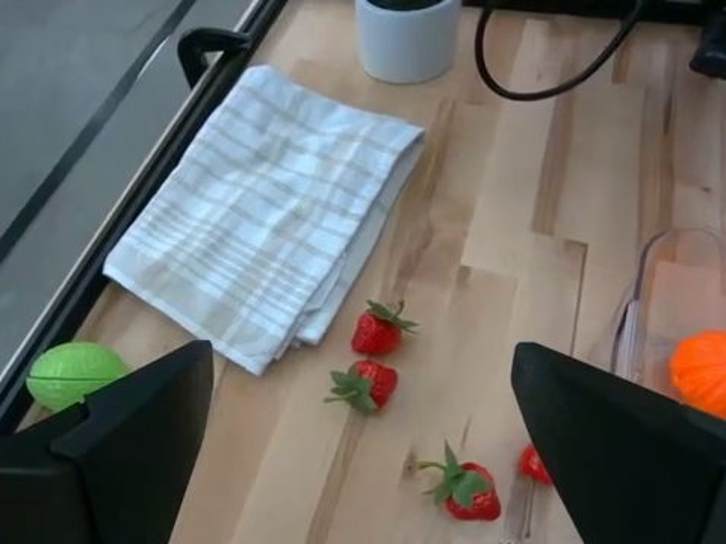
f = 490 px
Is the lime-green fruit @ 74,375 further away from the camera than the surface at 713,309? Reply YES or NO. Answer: NO.
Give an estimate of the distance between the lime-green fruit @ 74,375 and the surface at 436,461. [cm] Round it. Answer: 25cm.
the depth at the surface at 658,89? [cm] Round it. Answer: 51cm.
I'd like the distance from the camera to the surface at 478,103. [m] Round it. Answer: 0.51m.
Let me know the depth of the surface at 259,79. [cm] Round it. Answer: 46cm.
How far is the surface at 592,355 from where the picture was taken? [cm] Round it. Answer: 36cm.
